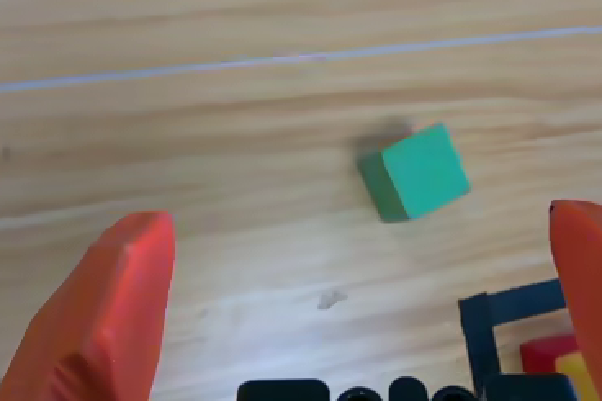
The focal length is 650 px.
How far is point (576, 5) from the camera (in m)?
0.415
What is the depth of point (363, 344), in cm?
36.6
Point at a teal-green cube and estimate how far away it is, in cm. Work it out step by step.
Pixel: (414, 175)
Edge pixels: (372, 195), (459, 156)
Size in the image = sqrt((459 - 372)**2 + (195 - 156)**2) = 95 px
Physical size ~ 5.2 cm
Depth = focal length * physical size / size in the image = 650 * 5.2 / 95 = 35.6 cm
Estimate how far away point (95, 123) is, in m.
0.334
